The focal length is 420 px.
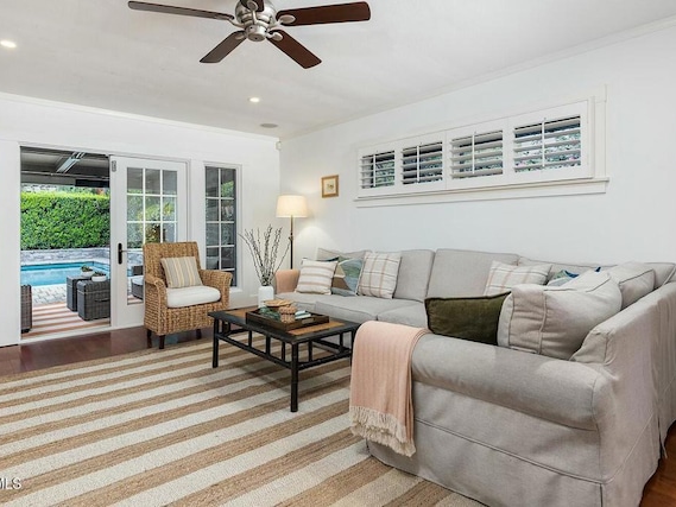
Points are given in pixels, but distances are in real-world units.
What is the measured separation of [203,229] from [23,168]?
15.1ft

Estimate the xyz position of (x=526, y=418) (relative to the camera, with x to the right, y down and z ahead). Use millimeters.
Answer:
(651, 568, 1416)

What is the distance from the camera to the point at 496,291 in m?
2.98

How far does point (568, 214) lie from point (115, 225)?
451 centimetres

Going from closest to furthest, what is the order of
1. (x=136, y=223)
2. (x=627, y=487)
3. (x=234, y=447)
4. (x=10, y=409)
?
(x=627, y=487) < (x=234, y=447) < (x=10, y=409) < (x=136, y=223)

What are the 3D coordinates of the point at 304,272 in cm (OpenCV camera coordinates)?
(-34, 19, 429)

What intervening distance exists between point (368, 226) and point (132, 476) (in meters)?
3.34

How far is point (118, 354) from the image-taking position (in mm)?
3713

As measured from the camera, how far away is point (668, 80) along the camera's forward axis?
2.63 m

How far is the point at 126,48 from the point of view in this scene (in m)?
3.03

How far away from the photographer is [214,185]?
5.54 meters

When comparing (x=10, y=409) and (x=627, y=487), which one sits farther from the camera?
(x=10, y=409)

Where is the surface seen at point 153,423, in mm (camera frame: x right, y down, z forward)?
(-1032, 954, 2370)

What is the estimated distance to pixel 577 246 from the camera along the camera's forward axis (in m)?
3.07

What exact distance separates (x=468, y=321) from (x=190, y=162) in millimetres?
4480

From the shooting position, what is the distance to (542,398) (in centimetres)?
133

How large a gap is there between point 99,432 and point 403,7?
294cm

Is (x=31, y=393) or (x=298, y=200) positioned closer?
(x=31, y=393)

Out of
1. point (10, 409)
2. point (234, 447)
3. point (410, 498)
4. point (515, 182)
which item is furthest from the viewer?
point (515, 182)

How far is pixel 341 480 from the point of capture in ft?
5.91

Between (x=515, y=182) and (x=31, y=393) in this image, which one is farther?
(x=515, y=182)

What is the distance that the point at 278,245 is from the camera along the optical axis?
6.00m

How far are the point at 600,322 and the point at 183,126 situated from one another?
4974 mm
